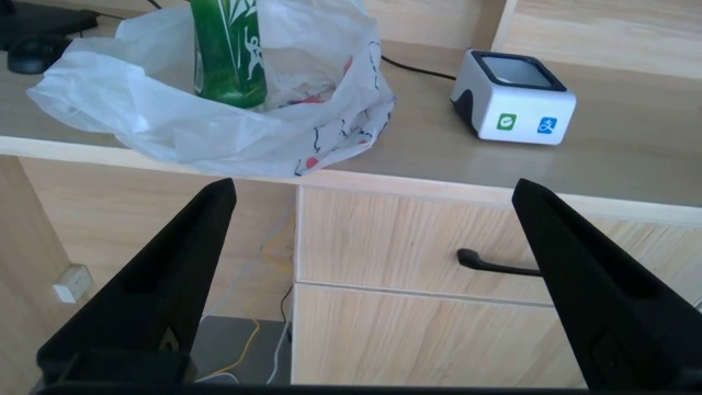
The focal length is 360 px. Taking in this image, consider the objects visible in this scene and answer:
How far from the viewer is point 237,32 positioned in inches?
12.07

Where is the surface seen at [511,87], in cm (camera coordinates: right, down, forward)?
(15.9, -11.6, 35.1)

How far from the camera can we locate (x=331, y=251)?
1.225 feet

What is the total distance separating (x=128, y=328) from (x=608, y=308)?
10.1 cm

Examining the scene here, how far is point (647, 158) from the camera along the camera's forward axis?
0.37m

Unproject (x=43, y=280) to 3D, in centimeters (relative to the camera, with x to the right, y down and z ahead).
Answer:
(-81.0, 20.1, 91.8)

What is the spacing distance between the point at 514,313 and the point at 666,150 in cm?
24.7

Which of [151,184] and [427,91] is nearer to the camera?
[427,91]

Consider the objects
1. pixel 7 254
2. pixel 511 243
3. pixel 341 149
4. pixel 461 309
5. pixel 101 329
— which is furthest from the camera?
pixel 7 254

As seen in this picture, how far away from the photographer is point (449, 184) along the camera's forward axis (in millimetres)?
318

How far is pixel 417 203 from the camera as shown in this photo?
1.091 ft

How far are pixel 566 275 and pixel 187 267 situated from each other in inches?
3.94

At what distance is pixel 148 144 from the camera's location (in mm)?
264

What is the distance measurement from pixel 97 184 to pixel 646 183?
41.67 inches

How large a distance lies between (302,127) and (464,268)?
0.24 m

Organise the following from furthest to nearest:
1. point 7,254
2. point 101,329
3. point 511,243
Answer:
point 7,254, point 511,243, point 101,329

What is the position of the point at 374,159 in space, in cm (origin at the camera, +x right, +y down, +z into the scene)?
(2.1, -4.0, 32.6)

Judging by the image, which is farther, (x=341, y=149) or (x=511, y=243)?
(x=511, y=243)

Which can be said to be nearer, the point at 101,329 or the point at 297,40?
the point at 101,329

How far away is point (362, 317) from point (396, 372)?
138mm

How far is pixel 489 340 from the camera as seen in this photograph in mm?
471

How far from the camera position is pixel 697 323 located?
0.232 feet

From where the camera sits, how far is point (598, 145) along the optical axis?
0.38m
